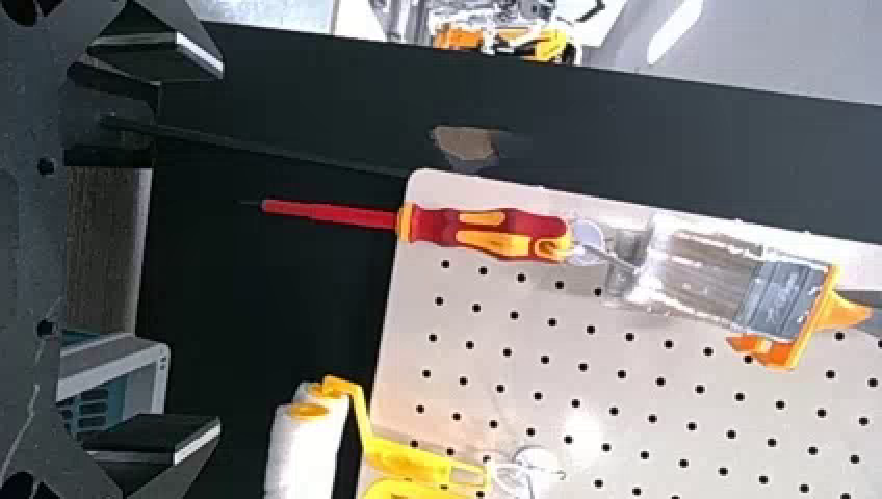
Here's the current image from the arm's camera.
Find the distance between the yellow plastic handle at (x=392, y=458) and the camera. About 35 centimetres.
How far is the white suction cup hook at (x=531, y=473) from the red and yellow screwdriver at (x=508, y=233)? About 20 centimetres.
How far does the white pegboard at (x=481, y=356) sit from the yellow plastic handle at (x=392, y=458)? About 11 centimetres.
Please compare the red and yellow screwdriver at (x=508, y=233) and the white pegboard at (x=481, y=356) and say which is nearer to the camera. The red and yellow screwdriver.
